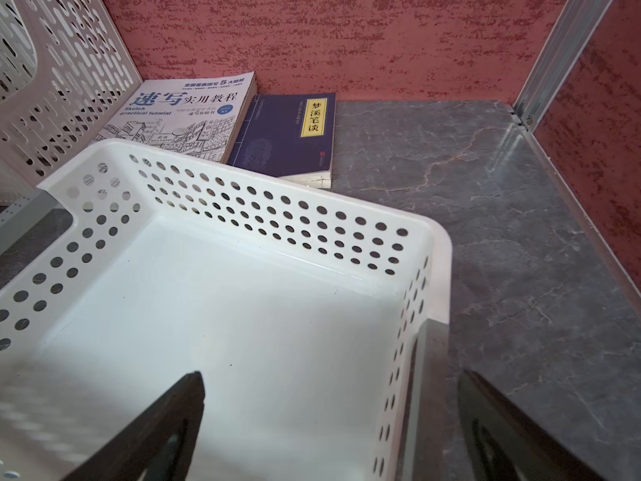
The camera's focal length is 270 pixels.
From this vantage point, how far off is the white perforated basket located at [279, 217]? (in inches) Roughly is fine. About 9 inches from the camera.
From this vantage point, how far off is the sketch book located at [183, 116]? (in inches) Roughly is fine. About 15 inches from the camera.
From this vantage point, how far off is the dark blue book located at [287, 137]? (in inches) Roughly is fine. About 14 inches from the camera.
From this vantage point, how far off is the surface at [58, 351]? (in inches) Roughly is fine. About 9 inches from the camera.
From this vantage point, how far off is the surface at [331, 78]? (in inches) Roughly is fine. About 17 inches from the camera.
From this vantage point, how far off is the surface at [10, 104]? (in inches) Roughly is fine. About 11 inches from the camera.
